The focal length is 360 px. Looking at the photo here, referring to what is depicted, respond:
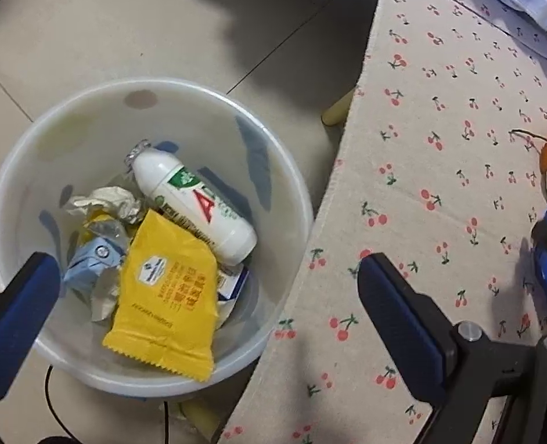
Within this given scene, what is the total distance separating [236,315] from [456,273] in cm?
15.0

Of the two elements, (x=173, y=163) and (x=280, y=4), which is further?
(x=280, y=4)

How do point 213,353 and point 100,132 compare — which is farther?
point 100,132

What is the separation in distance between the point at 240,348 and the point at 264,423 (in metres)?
0.043

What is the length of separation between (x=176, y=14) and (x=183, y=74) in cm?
15.7

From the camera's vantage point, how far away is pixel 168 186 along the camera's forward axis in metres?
0.244

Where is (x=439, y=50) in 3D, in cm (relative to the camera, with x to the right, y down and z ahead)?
(15.1, -13.7, 26.0)

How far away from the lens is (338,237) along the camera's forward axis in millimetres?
194

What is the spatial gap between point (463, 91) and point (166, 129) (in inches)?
9.43

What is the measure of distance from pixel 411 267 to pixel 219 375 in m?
0.121

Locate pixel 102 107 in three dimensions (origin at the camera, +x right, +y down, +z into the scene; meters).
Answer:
(-0.107, -0.070, 0.197)

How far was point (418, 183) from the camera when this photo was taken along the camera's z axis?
0.216m

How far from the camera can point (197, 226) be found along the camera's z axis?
251 mm

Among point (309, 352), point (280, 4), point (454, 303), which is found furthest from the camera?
point (280, 4)

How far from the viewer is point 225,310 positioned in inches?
9.69

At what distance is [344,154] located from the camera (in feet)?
0.685

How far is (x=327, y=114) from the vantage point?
57.2 centimetres

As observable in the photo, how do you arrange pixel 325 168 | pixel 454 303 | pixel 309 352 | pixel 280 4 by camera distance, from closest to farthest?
pixel 309 352 → pixel 454 303 → pixel 325 168 → pixel 280 4

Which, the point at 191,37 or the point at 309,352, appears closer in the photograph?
the point at 309,352

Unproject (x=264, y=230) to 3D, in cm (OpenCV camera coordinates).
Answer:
(-0.7, 0.6, 26.3)

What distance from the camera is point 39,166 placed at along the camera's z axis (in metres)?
0.187

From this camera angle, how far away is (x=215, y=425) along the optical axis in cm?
32.5

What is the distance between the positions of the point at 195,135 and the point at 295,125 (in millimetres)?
358
